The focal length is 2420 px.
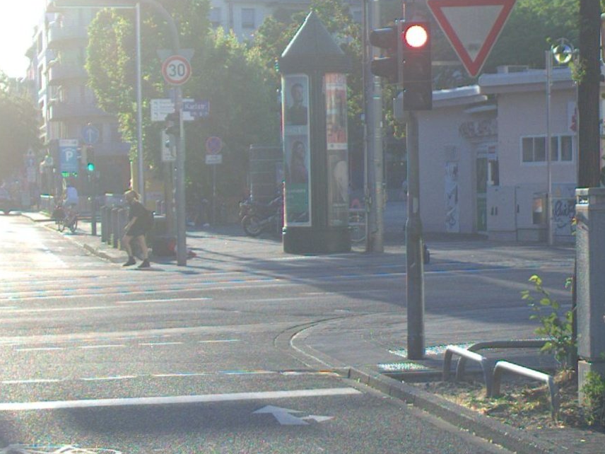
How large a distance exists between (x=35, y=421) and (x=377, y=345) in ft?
26.7

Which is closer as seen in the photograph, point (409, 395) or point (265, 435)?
point (265, 435)

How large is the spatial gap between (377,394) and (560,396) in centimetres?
254

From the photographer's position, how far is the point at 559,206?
176ft

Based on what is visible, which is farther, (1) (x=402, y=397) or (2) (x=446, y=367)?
(2) (x=446, y=367)

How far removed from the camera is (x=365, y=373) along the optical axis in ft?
69.5

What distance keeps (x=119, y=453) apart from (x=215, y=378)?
22.4 feet

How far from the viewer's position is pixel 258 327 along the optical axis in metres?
27.4

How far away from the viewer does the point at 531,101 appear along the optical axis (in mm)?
58654

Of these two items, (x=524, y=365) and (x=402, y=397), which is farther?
(x=524, y=365)

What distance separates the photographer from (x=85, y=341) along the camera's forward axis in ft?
83.8

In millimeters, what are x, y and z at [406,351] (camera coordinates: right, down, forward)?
(1005, 1184, 23280)

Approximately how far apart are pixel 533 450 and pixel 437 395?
3563 millimetres

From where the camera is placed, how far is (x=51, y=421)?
16579mm

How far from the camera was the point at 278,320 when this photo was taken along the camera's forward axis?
29003 millimetres

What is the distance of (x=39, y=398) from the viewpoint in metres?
18.4

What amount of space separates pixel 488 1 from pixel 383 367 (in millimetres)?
3511

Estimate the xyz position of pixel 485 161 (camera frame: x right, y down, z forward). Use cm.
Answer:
(511, -181, 6736)

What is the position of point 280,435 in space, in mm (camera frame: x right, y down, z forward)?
(-139, 1349, 15790)

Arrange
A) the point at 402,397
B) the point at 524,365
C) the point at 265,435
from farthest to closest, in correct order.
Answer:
the point at 524,365 > the point at 402,397 > the point at 265,435

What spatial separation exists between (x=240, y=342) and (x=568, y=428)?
1008 centimetres

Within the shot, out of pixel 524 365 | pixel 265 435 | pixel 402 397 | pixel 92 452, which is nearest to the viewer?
pixel 92 452

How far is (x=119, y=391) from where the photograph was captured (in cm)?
1919
